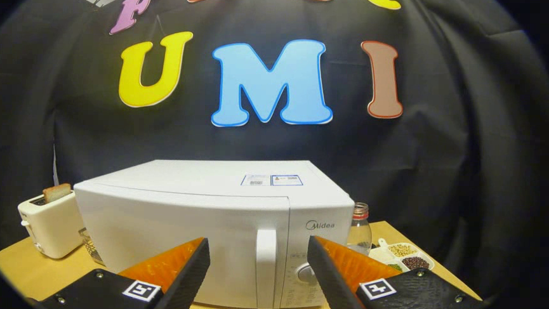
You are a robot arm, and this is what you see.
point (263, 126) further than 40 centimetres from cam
yes
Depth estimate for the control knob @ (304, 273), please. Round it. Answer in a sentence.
The camera is 21 centimetres from the control knob @ (304, 273).
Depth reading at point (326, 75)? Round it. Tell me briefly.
Roughly 55 centimetres.
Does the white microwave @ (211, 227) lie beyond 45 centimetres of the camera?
no
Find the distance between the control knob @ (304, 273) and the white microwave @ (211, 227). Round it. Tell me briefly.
Straight line: 13 centimetres.
